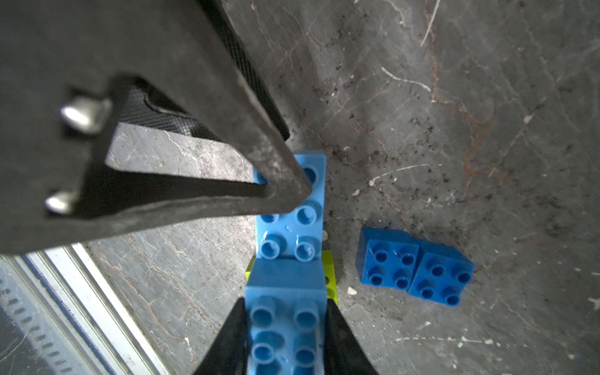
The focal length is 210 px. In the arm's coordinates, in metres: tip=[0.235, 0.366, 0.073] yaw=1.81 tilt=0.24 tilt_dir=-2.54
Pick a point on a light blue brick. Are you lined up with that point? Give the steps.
Light blue brick: pixel (285, 324)
Spot straight below the gripper: (290, 308)
Error right in the image ≈ -0.002 m
Error up in the image ≈ 0.005 m, after correcting for the viewing angle (in raw pixels, the point is below the landing spot)
Image right, in the arm's axes = (cos(yaw), sin(yaw)) = (cos(1.81), sin(1.81)) = (-0.237, 0.972)
Image up, in the arm's axes = (-sin(yaw), cos(yaw)) = (-0.972, -0.237)
Move = error right × image right + error up × image up = -0.002 × (-0.237, 0.972) + 0.005 × (-0.972, -0.237) = (-0.004, -0.003) m
Goal = tip + move = (0.235, 0.366) + (-0.004, -0.003) = (0.231, 0.363) m
Length of the move = √((-0.004)² + (-0.003)²) = 0.005 m
Lined up (within 0.02 m)? 0.005 < 0.02, so yes
